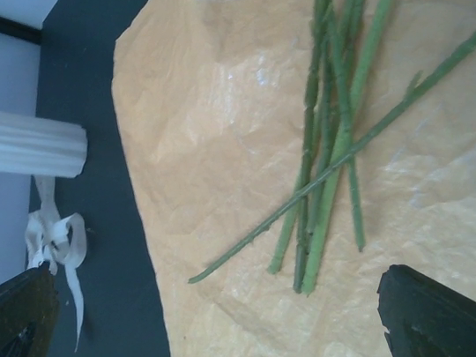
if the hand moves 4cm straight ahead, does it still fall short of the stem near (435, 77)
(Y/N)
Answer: Y
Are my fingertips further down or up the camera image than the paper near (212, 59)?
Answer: Down
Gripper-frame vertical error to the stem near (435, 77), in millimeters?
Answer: 39mm up
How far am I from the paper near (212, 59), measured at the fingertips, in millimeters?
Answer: About 215mm
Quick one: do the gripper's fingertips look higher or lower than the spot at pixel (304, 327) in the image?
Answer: Higher
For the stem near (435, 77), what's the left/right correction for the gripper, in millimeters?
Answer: 101mm to the right
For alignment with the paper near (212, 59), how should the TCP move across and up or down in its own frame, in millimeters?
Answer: 3mm to the left; 26mm up
